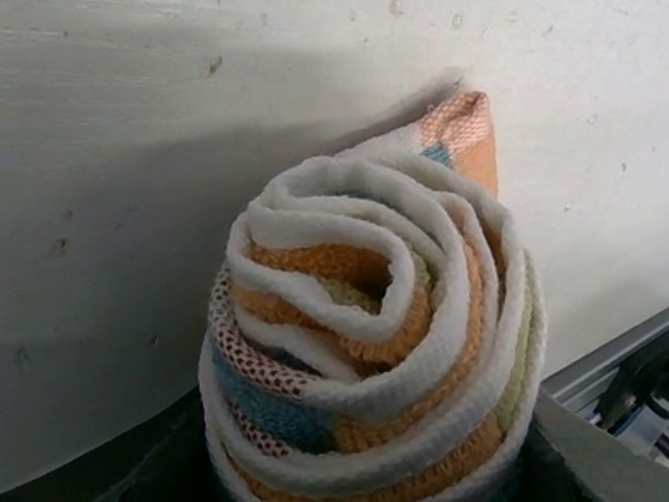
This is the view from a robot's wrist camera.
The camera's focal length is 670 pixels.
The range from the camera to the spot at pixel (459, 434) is 8.5 cm.
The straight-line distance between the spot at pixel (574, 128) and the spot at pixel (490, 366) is 12.2 cm.
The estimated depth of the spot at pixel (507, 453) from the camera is 9.1 cm.
